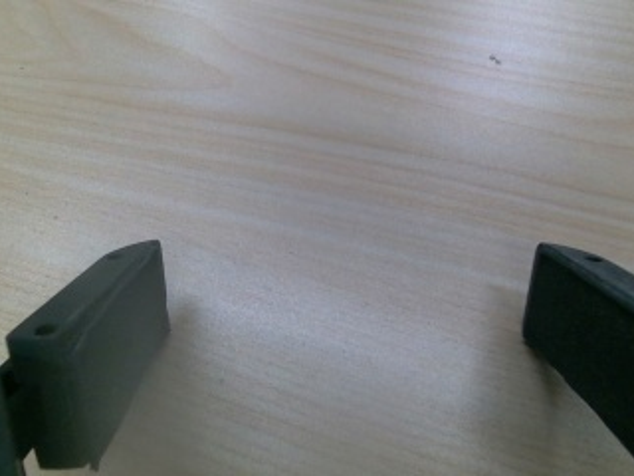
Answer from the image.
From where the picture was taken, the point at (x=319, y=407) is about 9 cm away.
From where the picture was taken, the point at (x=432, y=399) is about 9 cm away.
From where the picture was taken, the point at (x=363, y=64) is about 14 cm away.
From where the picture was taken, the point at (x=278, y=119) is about 13 cm away.
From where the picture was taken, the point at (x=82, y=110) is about 13 cm away.
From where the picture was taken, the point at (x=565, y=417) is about 9 cm away.
